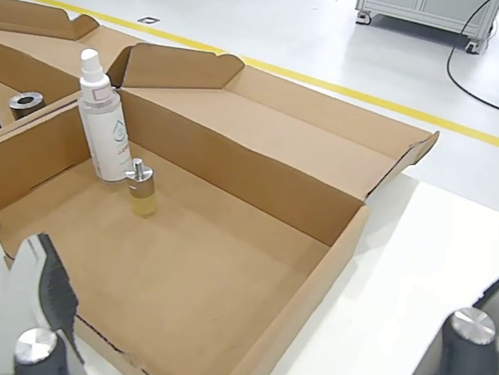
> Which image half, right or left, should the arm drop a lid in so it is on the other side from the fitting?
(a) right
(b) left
(a)
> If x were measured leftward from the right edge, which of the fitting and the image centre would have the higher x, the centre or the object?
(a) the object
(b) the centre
(a)
